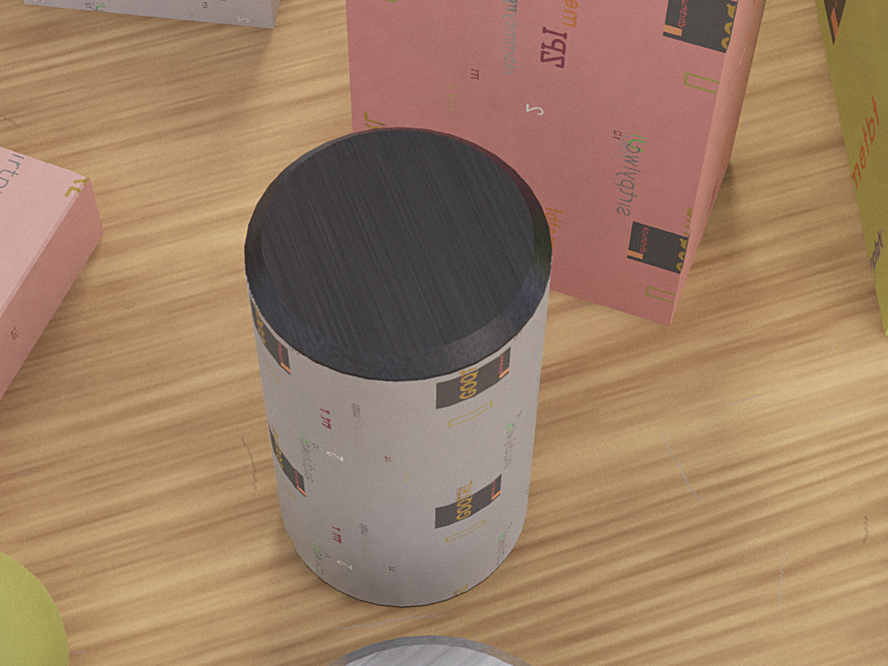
Between the can near (x=400, y=358) and the point at (x=819, y=327), the distance is 19 cm.
Looking through the camera, the can near (x=400, y=358) is about 37 cm away.
The distance between the camera and the point at (x=740, y=37) comes out to 45 cm.
